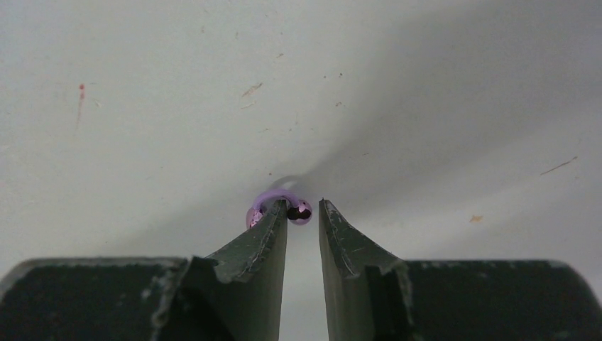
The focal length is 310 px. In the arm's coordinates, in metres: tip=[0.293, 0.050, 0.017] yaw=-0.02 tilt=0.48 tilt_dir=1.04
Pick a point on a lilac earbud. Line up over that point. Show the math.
Lilac earbud: pixel (299, 209)
Where the gripper would land: (299, 199)
Offset right in the image ≈ 0.000 m
Offset up in the image ≈ -0.005 m
Image right, in the arm's axes = (cos(yaw), sin(yaw)) = (cos(-0.02), sin(-0.02)) = (1.000, -0.020)
Image up, in the arm's axes = (-sin(yaw), cos(yaw)) = (0.020, 1.000)
Move = offset right × image right + offset up × image up = 0.000 × (1.000, -0.020) + (-0.005) × (0.020, 1.000) = (0.000, -0.005) m
Goal = tip + move = (0.293, 0.050) + (0.000, -0.005) = (0.293, 0.045) m
Distance to move = √(0.000² + (-0.005)²) = 0.005 m
Lined up before the move (within 0.02 m)? 0.005 < 0.02, so yes
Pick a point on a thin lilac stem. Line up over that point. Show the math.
Thin lilac stem: pixel (279, 193)
Where the gripper would land: (299, 199)
Offset right in the image ≈ -0.010 m
Offset up in the image ≈ 0.005 m
Image right, in the arm's axes = (cos(yaw), sin(yaw)) = (cos(-0.02), sin(-0.02)) = (1.000, -0.020)
Image up, in the arm's axes = (-sin(yaw), cos(yaw)) = (0.020, 1.000)
Move = offset right × image right + offset up × image up = -0.010 × (1.000, -0.020) + 0.005 × (0.020, 1.000) = (-0.010, 0.005) m
Goal = tip + move = (0.293, 0.050) + (-0.010, 0.005) = (0.283, 0.055) m
Distance to move = √((-0.010)² + 0.005²) = 0.011 m
Lined up before the move (within 0.02 m)? 0.011 < 0.02, so yes
